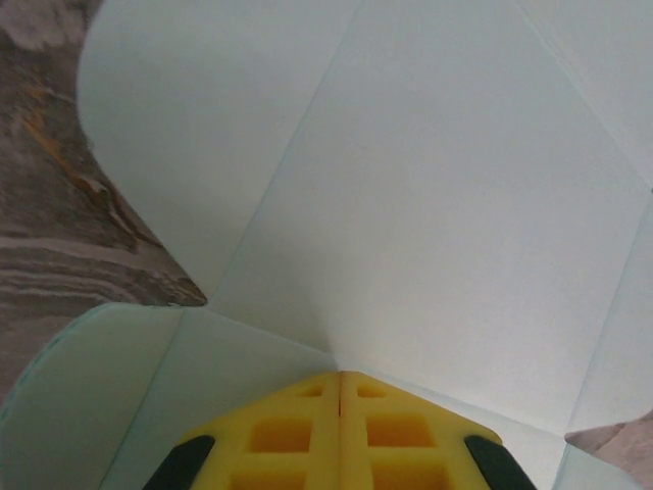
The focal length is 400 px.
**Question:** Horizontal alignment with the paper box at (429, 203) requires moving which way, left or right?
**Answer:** right

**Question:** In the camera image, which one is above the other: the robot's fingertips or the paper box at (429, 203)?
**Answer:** the paper box at (429, 203)

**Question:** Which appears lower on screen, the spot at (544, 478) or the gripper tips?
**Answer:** the spot at (544, 478)

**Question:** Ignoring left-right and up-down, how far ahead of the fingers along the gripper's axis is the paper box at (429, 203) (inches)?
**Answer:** 1.2

